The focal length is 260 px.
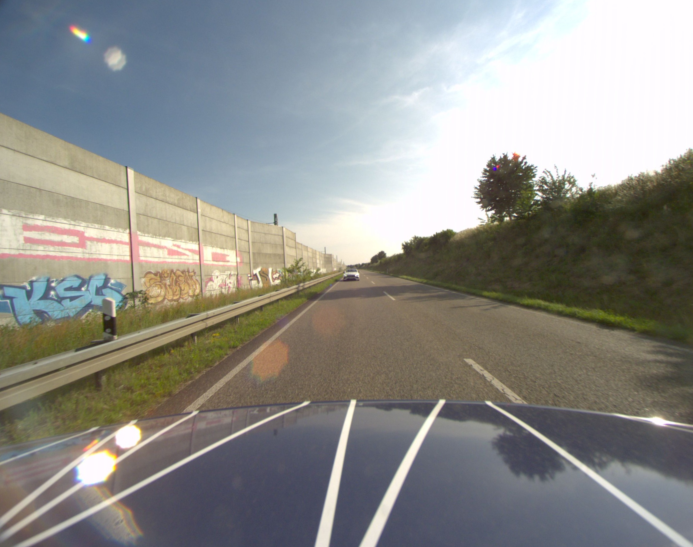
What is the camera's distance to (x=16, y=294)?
26.7 feet

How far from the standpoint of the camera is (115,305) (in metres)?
11.3

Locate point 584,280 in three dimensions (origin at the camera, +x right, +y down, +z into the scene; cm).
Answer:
(973, 30, 1042)

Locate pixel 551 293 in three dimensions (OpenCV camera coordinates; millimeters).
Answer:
(9262, 895, 11561)

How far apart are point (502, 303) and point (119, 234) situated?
16223 millimetres

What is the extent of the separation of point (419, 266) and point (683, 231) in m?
32.9

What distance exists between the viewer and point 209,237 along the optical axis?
1816 centimetres

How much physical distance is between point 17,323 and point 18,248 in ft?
7.34

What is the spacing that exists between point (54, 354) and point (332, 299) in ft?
32.8

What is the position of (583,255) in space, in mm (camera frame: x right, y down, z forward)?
(11676, -899, 12555)

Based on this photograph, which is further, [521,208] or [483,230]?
[483,230]

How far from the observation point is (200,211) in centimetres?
1745

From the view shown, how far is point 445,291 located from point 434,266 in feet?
63.0

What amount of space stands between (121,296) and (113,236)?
256 centimetres

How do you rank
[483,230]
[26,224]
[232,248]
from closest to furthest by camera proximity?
[26,224] < [232,248] < [483,230]

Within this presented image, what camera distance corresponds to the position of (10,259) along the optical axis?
8061mm

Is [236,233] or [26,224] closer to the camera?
[26,224]

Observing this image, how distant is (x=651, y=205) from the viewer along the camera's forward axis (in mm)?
11367

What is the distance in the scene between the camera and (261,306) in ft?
28.0

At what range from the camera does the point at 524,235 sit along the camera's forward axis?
20476mm

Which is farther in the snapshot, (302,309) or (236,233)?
(236,233)

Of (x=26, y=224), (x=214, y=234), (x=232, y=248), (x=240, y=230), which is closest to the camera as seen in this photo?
(x=26, y=224)

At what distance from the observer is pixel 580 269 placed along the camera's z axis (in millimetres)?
11700
